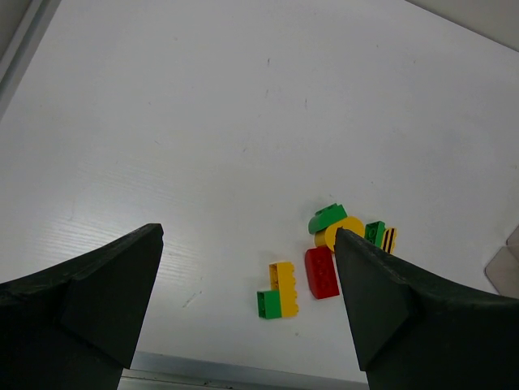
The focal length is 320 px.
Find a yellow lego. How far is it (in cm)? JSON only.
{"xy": [281, 271], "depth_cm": 38.3}
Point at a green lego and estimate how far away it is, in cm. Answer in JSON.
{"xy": [334, 213], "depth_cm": 42.4}
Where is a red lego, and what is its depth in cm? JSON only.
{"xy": [321, 275], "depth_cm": 40.5}
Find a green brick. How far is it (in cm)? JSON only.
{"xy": [375, 229], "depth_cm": 44.8}
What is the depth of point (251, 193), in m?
0.430
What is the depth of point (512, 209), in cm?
56.4
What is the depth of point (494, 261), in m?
0.520
